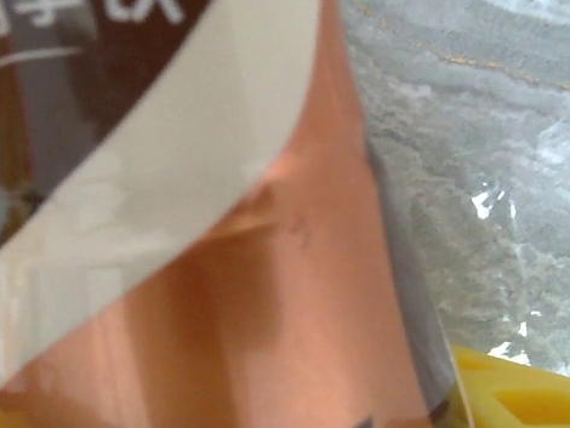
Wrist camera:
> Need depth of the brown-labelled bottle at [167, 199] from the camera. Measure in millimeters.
Roughly 55 mm
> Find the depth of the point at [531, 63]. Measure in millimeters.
Roughly 71 mm
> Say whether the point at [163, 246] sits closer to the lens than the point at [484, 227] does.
Yes
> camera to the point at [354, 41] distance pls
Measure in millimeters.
Roughly 68 mm
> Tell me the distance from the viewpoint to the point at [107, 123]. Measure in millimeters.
Roughly 54 mm
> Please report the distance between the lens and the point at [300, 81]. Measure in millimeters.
Roughly 61 mm
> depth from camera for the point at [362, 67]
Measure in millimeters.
Roughly 70 mm
